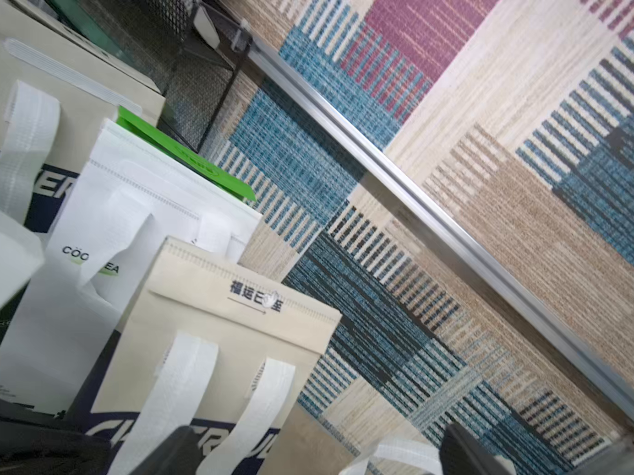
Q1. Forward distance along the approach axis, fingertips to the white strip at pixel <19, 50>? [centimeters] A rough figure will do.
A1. 19 centimeters

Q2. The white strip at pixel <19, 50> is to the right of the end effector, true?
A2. No

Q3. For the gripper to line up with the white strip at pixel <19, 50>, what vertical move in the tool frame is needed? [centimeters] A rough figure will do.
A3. 12 centimeters up

